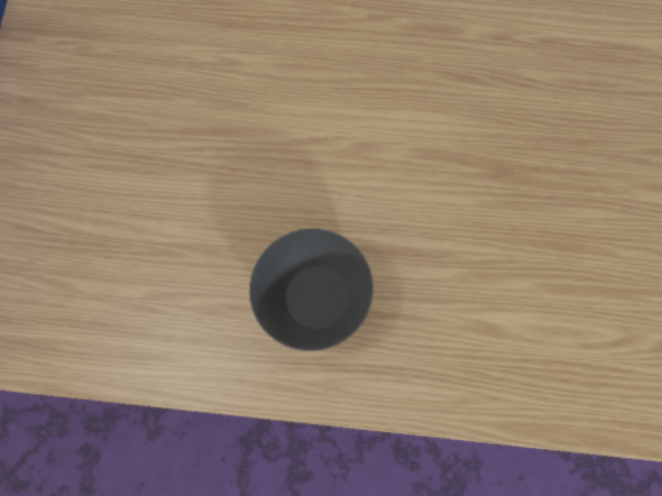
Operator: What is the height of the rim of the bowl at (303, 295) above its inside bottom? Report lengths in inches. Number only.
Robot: 2.6
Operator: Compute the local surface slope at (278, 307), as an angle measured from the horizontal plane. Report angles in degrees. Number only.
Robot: 54
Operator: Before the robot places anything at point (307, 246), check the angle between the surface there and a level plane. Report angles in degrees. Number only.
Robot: 66
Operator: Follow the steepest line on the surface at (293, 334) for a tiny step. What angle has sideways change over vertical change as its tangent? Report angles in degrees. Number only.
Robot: 28
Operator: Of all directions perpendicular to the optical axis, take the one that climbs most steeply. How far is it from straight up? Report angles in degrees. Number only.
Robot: 76
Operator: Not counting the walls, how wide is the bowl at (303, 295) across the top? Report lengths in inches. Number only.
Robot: 5.3
